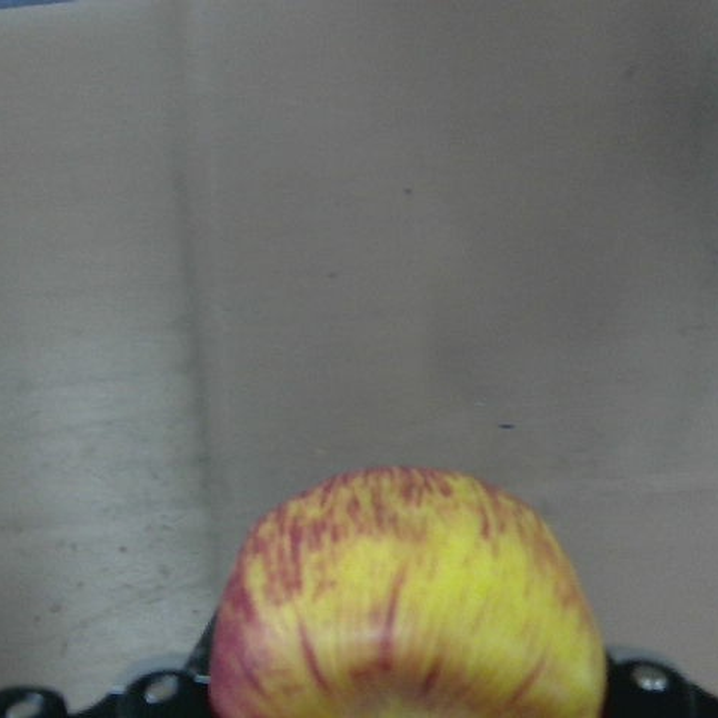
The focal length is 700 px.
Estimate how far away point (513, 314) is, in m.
0.304
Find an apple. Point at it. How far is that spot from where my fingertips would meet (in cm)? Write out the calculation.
Where the fingertips would meet: at (384, 609), depth ≈ 16.0 cm
Apple: at (398, 591), depth ≈ 10.4 cm
Forward = object depth - fingertip depth = 10.4 - 16.0 = -5.6 cm
Right of the fingertips ≈ -0.2 cm
Down from the fingertips ≈ -2.3 cm
Distance = √(forward² + right² + down²) = √((-5.6)² + (-0.2)² + (-2.3)²) = 6.1 cm
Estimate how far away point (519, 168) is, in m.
0.299
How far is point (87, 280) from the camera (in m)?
0.304
